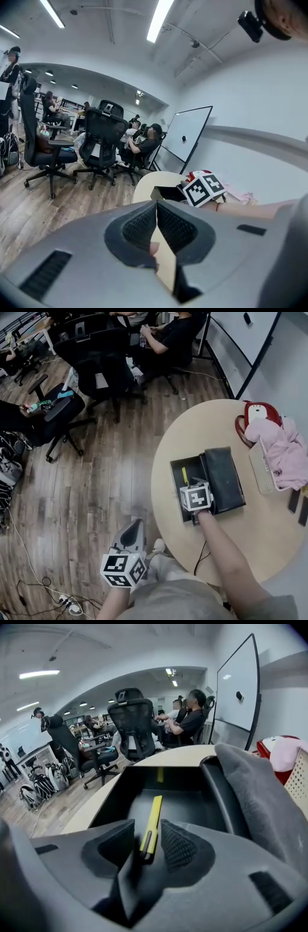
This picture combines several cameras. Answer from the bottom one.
the yellow utility knife at column 153, row 815 z distance from camera (cm) = 12.9
far object the spot at column 207, row 779 vs the spot at column 70, row 765 = spot at column 70, row 765
the black box at column 111, row 798 camera range (cm) = 10.9
distance from camera to the spot at column 228, row 801 (cm) = 7.2
